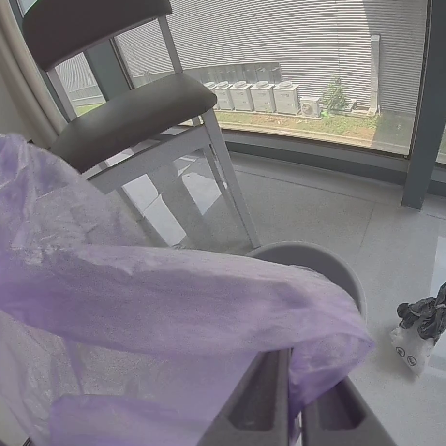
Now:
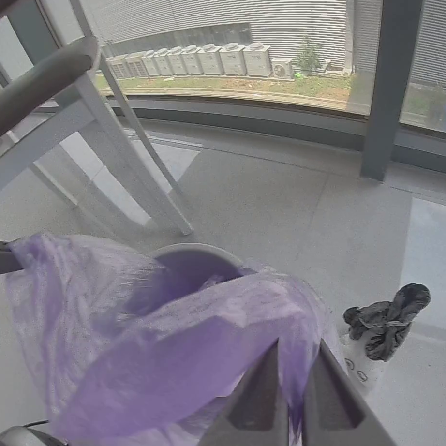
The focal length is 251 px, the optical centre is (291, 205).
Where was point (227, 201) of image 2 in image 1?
[289, 221]
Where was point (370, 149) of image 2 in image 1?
[410, 182]
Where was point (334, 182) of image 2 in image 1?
[379, 209]
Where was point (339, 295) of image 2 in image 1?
[384, 297]
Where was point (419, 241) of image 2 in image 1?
out of view
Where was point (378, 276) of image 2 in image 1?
[419, 284]
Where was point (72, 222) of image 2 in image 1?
[138, 232]
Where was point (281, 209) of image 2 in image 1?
[336, 229]
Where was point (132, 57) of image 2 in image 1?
hidden
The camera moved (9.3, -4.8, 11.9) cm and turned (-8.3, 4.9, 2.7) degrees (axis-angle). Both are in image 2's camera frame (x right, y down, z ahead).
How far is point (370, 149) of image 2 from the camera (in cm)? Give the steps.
In image 1: (410, 182)
Lens distortion: too large to triangulate
Estimated depth ≈ 55.4 cm
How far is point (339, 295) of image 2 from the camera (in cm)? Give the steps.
In image 1: (384, 297)
Lens distortion: too large to triangulate
Estimated depth ≈ 46.9 cm
